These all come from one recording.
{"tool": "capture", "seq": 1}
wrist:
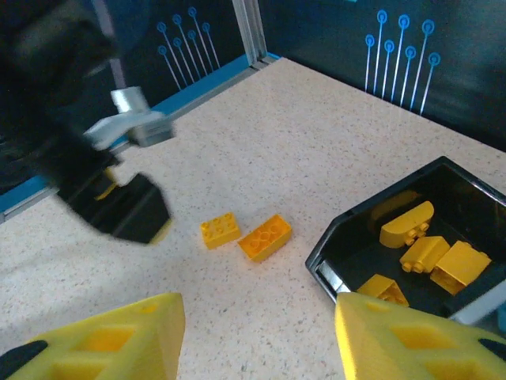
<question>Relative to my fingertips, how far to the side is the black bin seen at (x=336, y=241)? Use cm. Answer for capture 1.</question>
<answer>8.2 centimetres to the right.</answer>
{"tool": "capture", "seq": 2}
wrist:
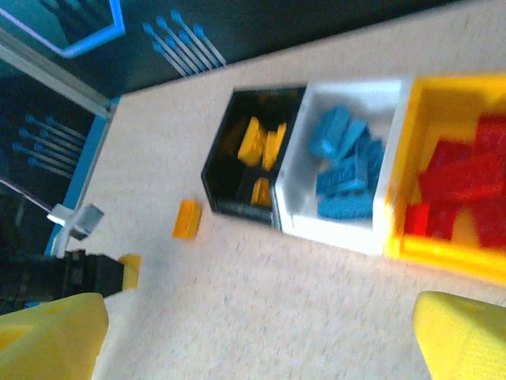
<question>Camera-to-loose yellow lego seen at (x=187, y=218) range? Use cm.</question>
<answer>49.0 centimetres.</answer>
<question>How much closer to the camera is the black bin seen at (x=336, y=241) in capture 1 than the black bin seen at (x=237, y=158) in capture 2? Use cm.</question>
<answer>14.8 centimetres.</answer>
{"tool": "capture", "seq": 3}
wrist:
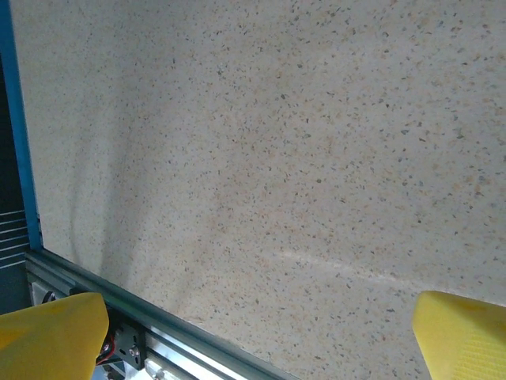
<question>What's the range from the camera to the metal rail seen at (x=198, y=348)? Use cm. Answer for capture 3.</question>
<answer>37.1 centimetres.</answer>
